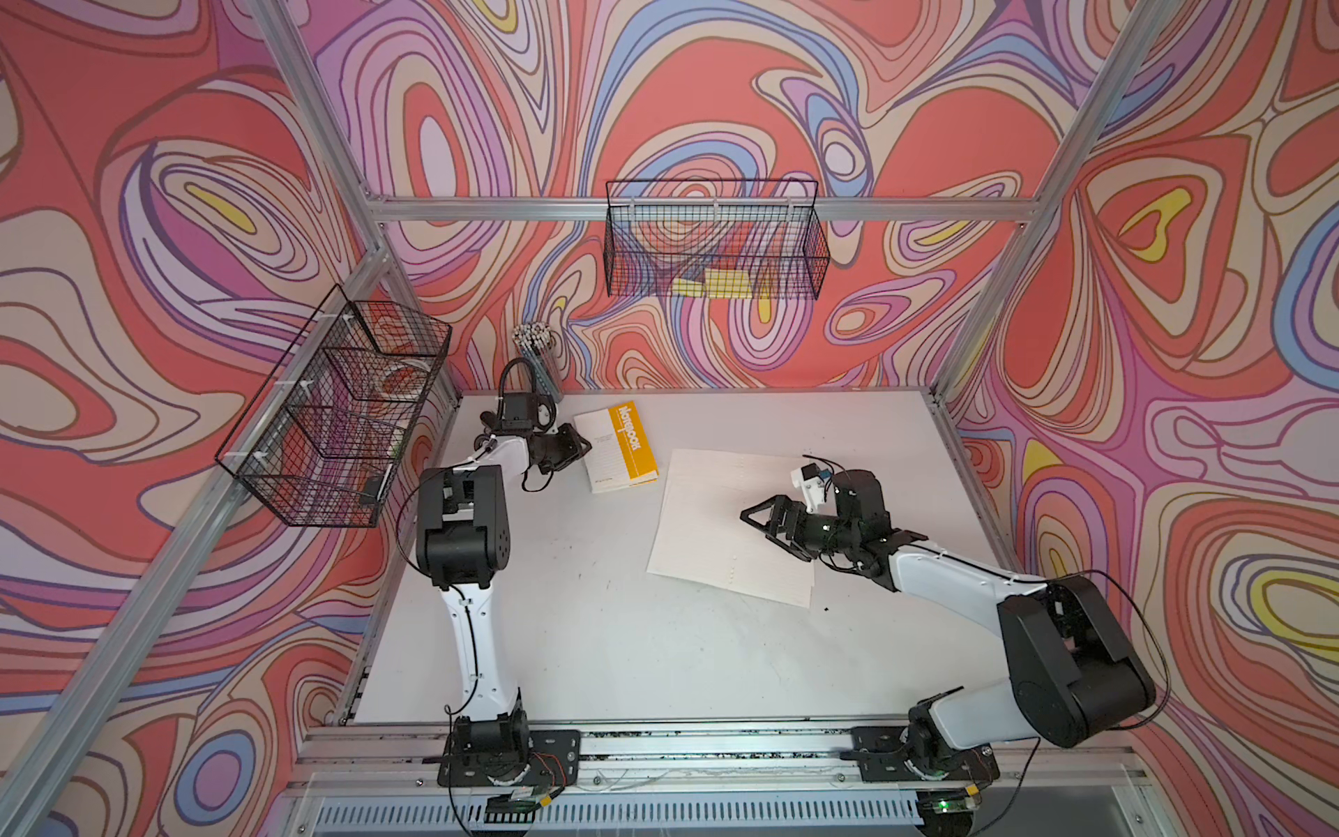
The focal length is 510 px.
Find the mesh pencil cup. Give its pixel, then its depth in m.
(535, 339), 1.067 m
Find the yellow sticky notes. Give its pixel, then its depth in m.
(713, 284), 0.837 m
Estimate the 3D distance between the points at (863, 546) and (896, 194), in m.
0.643
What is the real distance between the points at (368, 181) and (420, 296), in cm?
22.5
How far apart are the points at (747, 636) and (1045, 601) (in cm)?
47.3
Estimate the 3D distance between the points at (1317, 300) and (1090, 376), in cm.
28.6
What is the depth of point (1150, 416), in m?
0.715
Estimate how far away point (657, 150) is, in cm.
86.4
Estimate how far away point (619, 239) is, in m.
0.986
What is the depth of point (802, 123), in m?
0.839
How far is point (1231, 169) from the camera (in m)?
0.612
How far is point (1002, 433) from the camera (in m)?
1.035
